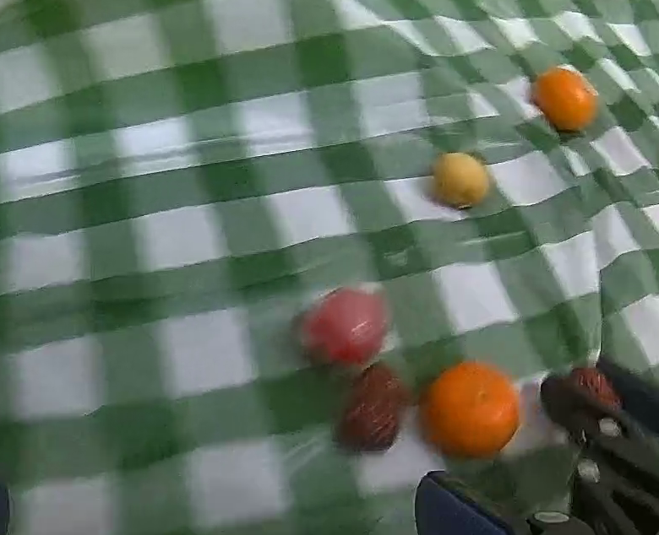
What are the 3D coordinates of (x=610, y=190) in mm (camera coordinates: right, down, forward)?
(161, -46, 330)

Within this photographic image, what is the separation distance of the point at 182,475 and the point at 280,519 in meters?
0.039

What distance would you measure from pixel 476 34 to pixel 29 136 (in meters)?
0.290

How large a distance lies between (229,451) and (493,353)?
12.0cm

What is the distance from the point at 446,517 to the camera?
124mm

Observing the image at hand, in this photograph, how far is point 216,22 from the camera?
0.936 ft

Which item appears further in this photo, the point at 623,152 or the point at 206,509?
the point at 623,152

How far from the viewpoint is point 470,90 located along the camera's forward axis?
333 mm

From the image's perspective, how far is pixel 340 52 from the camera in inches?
12.03

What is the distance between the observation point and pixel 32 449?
0.207 m

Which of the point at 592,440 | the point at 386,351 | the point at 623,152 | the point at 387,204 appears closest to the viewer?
the point at 592,440

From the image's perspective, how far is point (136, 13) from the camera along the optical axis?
10.84 inches

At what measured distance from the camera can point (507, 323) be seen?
27.6 centimetres

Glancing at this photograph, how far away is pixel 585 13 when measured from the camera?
446 millimetres

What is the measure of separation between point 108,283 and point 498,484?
0.181 metres

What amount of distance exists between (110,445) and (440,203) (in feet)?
0.635

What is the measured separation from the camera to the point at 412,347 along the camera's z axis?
26.2 cm

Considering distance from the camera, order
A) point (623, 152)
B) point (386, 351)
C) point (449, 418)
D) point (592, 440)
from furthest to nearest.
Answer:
point (623, 152)
point (386, 351)
point (449, 418)
point (592, 440)

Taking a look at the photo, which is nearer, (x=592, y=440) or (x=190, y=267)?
(x=592, y=440)

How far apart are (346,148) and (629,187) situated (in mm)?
171

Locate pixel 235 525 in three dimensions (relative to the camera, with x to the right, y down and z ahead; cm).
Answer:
(-3.1, 9.0, 20.6)

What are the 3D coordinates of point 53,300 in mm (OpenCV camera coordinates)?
(-115, 13, 245)

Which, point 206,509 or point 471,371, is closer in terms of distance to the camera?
point 206,509
